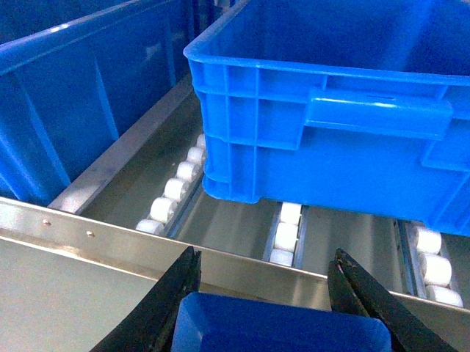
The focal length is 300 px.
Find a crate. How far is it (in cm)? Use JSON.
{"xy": [335, 102], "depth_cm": 22.2}
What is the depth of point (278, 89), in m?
0.236
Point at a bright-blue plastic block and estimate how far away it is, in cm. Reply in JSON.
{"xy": [214, 323], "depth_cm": 6.1}
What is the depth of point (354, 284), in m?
0.081
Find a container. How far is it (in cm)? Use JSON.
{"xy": [78, 80], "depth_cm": 33.1}
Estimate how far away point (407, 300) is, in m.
0.238
